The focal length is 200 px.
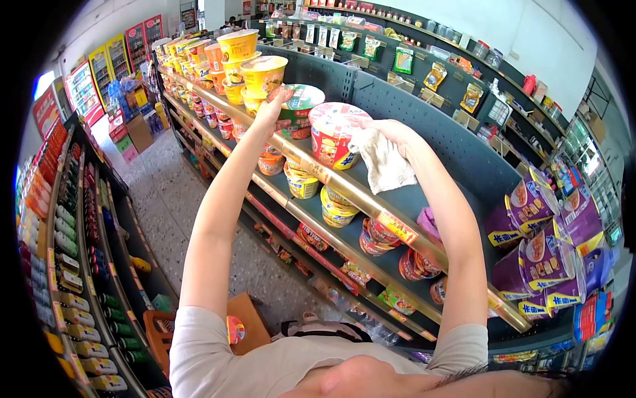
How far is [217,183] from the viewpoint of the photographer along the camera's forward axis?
0.990ft

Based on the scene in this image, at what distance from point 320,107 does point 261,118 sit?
0.150 metres

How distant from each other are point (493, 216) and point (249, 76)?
0.768 metres

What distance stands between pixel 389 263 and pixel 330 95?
625mm

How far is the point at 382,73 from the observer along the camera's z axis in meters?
1.653

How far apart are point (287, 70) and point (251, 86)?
1.090 ft

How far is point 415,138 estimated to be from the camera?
0.329 metres

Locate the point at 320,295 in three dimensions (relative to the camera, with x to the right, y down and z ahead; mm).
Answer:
(-48, 638, 1289)

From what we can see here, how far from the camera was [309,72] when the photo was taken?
0.645 metres

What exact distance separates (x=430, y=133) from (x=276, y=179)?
0.595 m

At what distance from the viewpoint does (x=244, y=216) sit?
5.235 ft

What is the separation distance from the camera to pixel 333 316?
4.315 feet

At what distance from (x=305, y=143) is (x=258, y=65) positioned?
269 mm

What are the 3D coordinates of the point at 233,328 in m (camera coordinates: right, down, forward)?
(-0.398, 0.535, 0.671)

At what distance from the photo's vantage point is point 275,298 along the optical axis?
1316 millimetres

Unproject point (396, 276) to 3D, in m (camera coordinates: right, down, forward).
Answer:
(0.242, 0.263, 0.654)

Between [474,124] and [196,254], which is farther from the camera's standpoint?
[474,124]

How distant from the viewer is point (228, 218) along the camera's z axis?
1.000 feet

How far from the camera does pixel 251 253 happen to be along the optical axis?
4.877 ft
